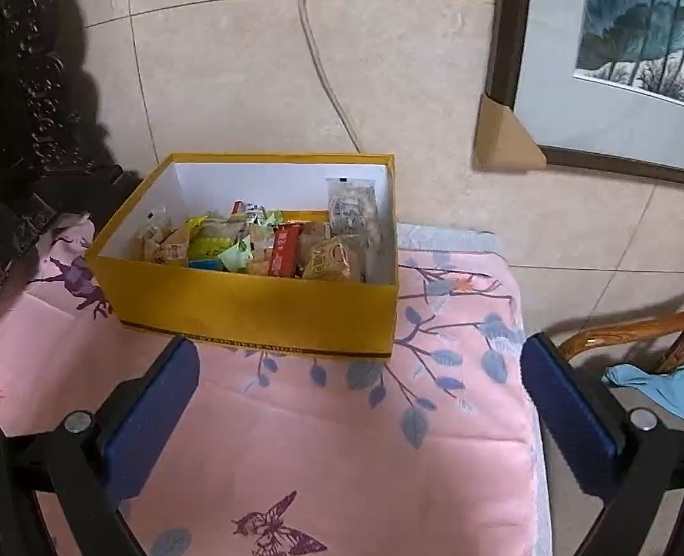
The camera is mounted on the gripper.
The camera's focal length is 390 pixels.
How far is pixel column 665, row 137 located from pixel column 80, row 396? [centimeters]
80.6
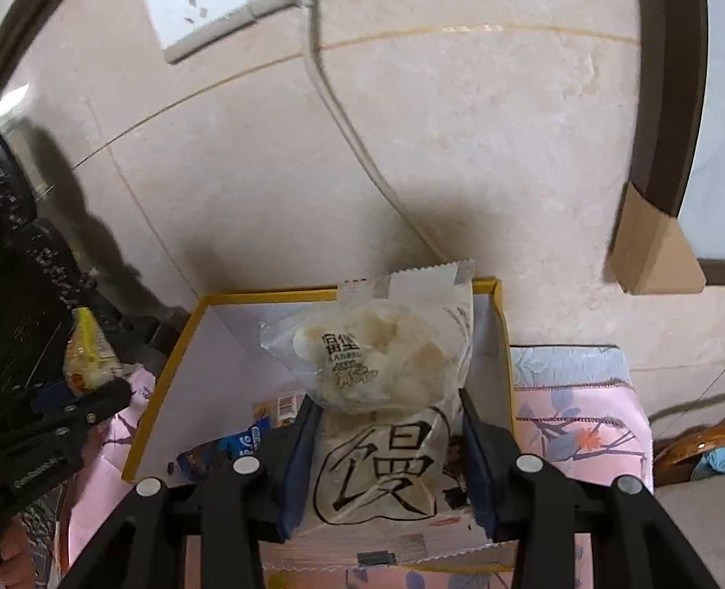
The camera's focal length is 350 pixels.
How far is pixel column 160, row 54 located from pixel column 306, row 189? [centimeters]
18.3
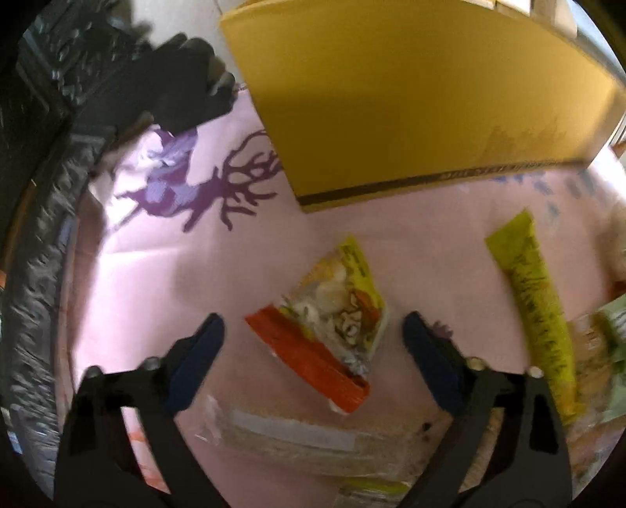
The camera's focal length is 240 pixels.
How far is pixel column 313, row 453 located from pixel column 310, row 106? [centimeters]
16.3
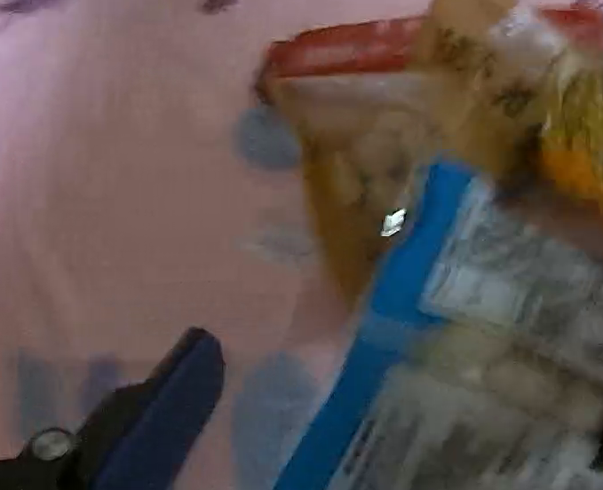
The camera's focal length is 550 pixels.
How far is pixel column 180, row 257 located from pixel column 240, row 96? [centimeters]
7.2
